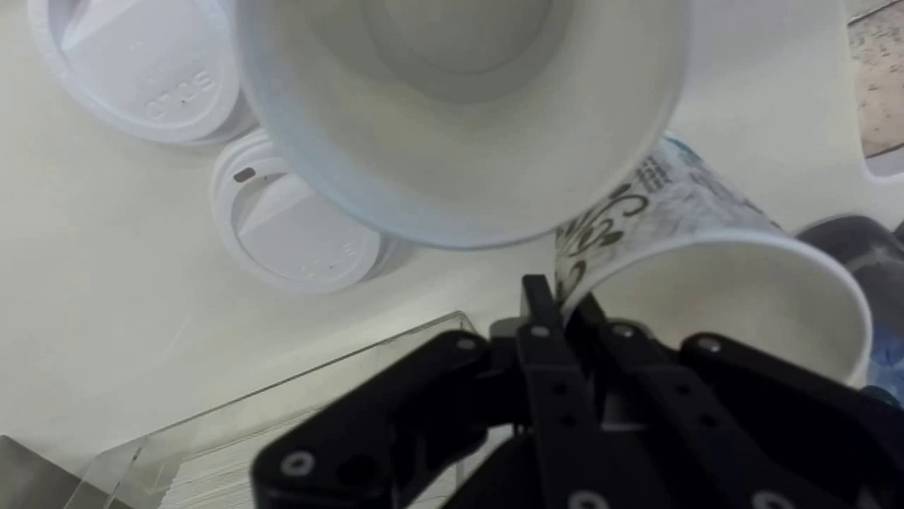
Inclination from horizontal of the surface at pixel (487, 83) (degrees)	67
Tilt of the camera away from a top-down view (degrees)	36
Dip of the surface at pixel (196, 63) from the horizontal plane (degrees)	2
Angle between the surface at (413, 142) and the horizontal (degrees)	87
